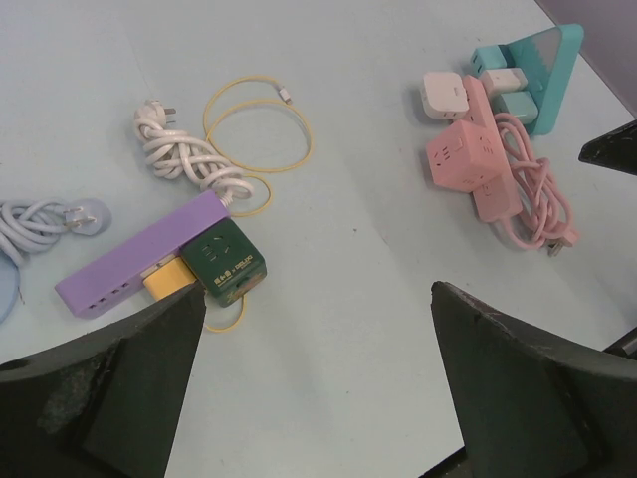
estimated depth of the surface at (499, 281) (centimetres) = 44.5
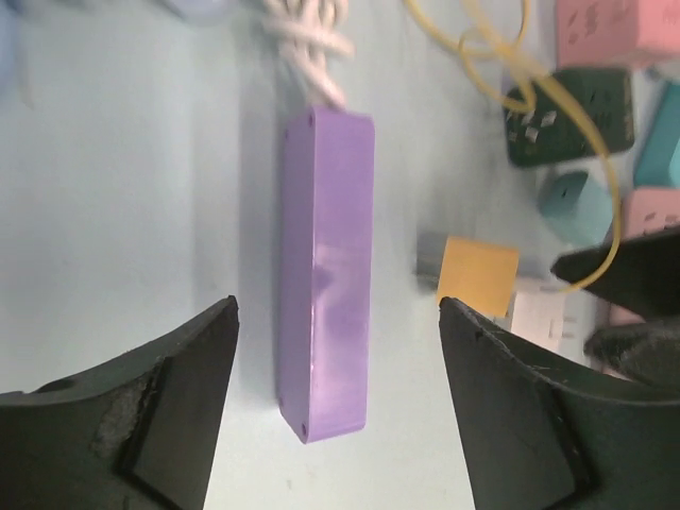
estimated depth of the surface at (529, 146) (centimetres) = 26.5
